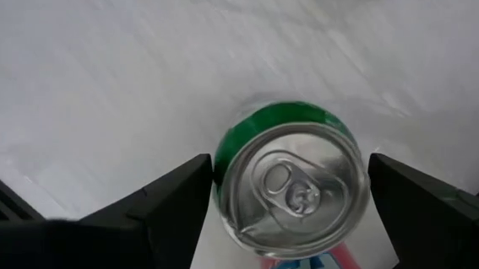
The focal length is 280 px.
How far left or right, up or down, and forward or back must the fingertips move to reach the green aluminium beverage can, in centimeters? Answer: 0.2 cm left, 0.2 cm down, 0.6 cm back.
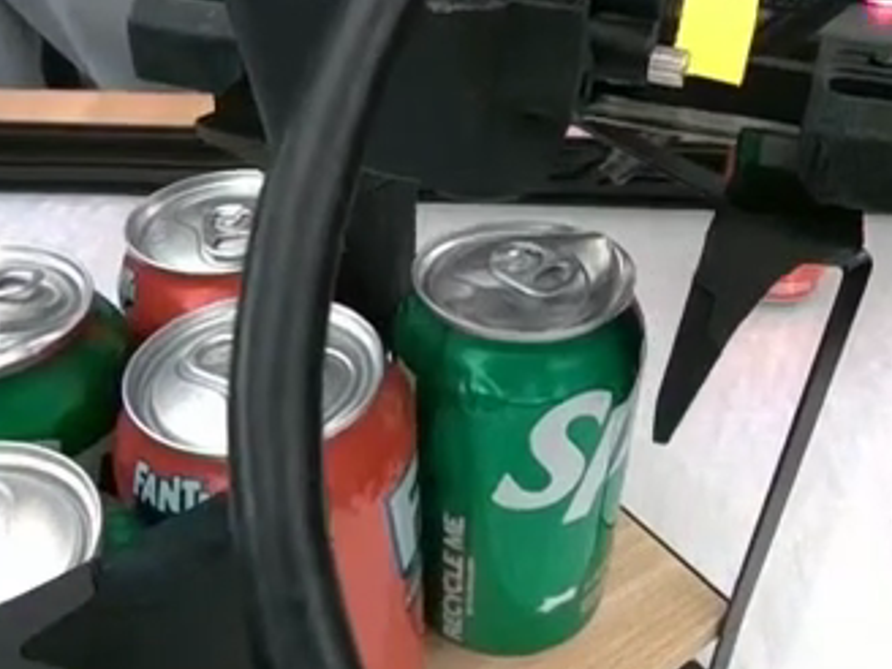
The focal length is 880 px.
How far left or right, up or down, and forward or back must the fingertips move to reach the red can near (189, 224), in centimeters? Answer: 10.2 cm left, 0.3 cm up, 13.5 cm forward.
